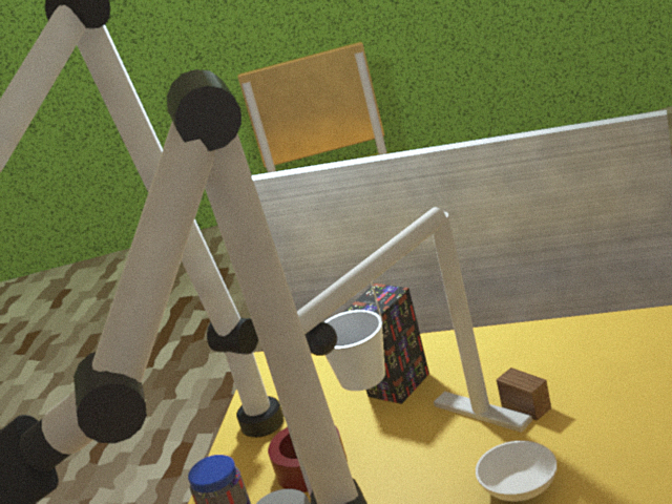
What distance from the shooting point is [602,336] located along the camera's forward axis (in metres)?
1.707

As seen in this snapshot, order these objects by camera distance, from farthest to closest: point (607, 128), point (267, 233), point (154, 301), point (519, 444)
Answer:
1. point (607, 128)
2. point (519, 444)
3. point (267, 233)
4. point (154, 301)

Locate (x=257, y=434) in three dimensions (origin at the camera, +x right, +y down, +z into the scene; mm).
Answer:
(-124, 289, 1681)

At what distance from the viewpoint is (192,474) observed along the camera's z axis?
1460 mm

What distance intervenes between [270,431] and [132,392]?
0.780 metres

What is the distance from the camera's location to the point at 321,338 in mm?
1292

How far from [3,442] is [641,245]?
1240 millimetres

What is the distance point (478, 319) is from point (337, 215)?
0.336m

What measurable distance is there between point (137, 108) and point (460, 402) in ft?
2.148

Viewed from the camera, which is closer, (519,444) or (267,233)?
(267,233)

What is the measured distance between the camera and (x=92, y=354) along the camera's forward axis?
3.178 feet

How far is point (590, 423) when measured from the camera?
1521 mm

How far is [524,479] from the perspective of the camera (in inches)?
56.86

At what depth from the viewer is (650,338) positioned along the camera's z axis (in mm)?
1670

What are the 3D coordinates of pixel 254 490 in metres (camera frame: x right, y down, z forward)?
(-0.121, 0.354, 1.571)

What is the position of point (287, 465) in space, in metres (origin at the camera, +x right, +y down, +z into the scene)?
(-0.070, 0.308, 1.526)

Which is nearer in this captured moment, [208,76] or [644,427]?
[208,76]

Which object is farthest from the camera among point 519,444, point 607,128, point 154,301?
point 607,128

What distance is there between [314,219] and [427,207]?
0.702 feet

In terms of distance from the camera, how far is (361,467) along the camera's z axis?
1558mm

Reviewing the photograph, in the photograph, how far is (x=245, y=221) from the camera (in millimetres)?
1007

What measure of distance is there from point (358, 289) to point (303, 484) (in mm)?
359

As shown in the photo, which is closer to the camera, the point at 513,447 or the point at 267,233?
the point at 267,233
